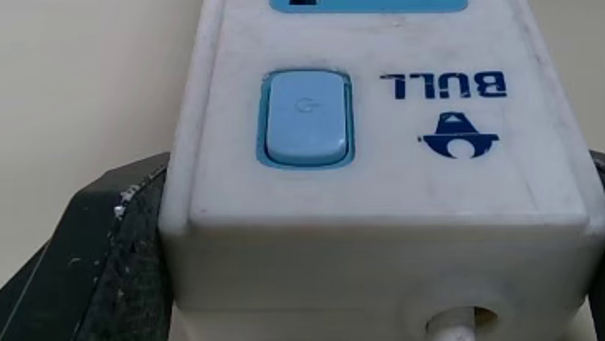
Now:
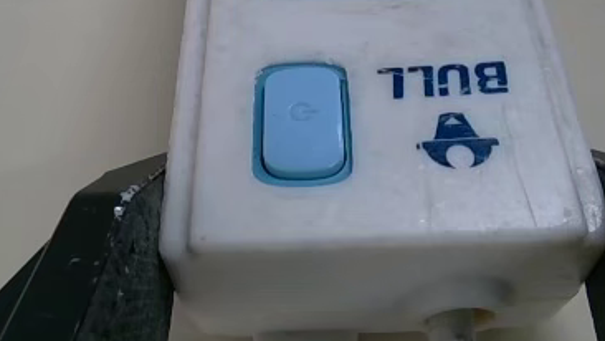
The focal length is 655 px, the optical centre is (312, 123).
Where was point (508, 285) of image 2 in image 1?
on the gripper
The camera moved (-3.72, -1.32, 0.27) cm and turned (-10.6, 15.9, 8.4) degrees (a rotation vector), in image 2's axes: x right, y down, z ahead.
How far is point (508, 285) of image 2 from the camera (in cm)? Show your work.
In image 1: it moves with the camera, so can't triangulate
Depth by eye: about 8.5 cm
